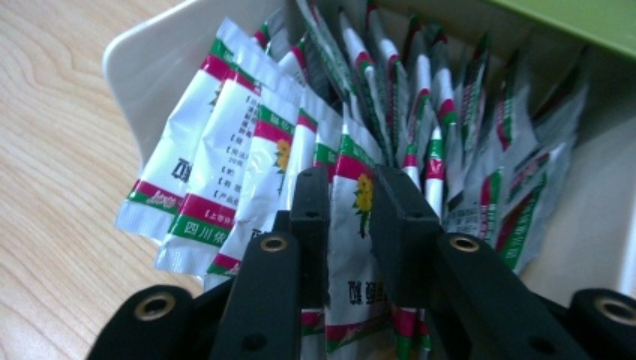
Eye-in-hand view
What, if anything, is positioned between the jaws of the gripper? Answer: A white sachet with green and red bands and a yellow flower design is between the jaws.
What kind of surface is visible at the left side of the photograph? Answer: A light wood-grain surface.
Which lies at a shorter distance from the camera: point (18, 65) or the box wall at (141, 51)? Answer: the box wall at (141, 51)
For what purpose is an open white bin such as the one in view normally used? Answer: Storing or organising small items.
